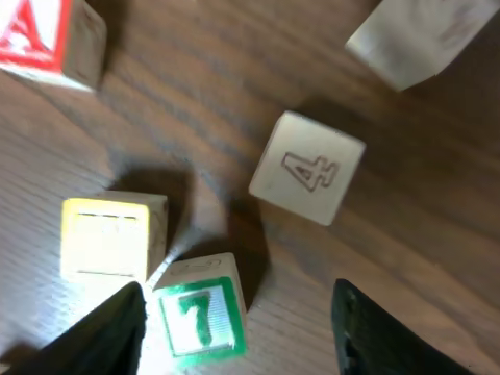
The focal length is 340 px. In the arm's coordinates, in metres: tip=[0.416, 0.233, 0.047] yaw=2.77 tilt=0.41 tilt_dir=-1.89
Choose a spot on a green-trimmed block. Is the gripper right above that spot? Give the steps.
Green-trimmed block: pixel (199, 291)
Going straight down, the gripper lands at: (233, 285)
Offset right in the picture: about -0.011 m
Offset up in the picture: about -0.002 m
Picture right, in the arm's axes = (cos(yaw), sin(yaw)) = (cos(2.77), sin(2.77)) = (-0.932, 0.363)
Picture up, in the arm's axes = (-sin(yaw), cos(yaw)) = (-0.363, -0.932)
Move = offset right * picture right + offset up * picture up = -0.011 * (-0.932, 0.363) + (-0.002) * (-0.363, -0.932) = (0.011, -0.002) m
Goal = tip + move = (0.416, 0.233) + (0.011, -0.002) = (0.427, 0.231) m
Length of the move = sqrt(0.011^2 + (-0.002)^2) = 0.011 m
Lined up (within 0.02 m)? 0.011 < 0.02, so yes
